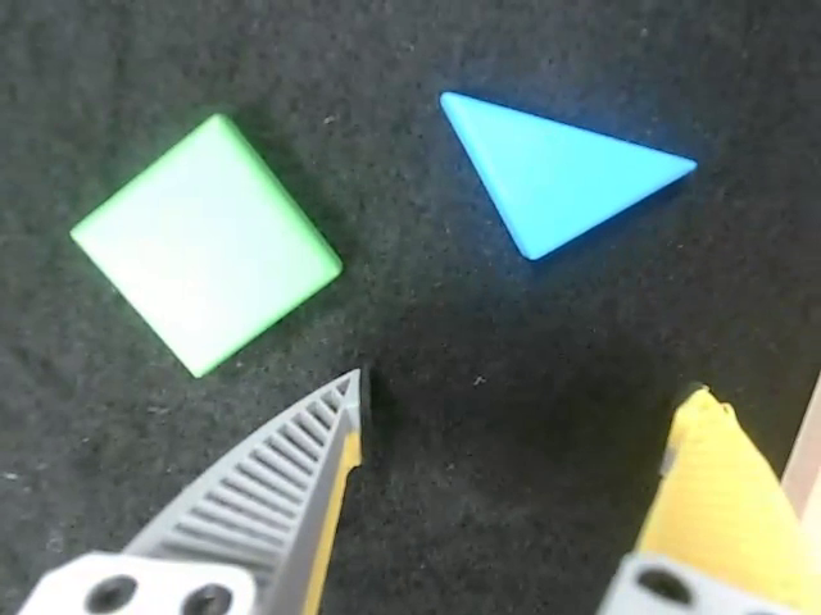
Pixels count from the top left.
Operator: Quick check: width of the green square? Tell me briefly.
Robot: The span of the green square from edge to edge is 0.036 m.
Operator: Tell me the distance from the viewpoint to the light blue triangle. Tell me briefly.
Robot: In camera coordinates, the light blue triangle has a depth of 0.105 m.
